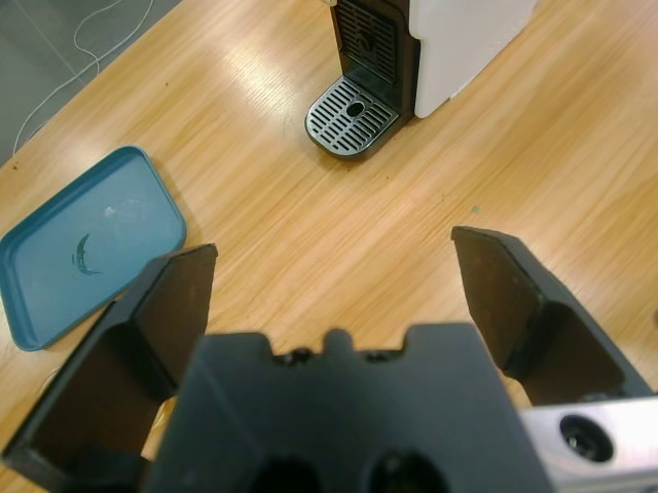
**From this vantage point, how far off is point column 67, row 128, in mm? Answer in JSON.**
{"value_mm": 418}

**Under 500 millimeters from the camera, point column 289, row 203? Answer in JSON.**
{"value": true}

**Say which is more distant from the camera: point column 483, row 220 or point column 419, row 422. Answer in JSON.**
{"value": "point column 483, row 220"}

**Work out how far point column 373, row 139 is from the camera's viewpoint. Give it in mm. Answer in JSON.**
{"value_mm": 306}

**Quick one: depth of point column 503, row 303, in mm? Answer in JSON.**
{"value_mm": 88}

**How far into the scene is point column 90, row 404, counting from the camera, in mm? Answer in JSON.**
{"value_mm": 63}

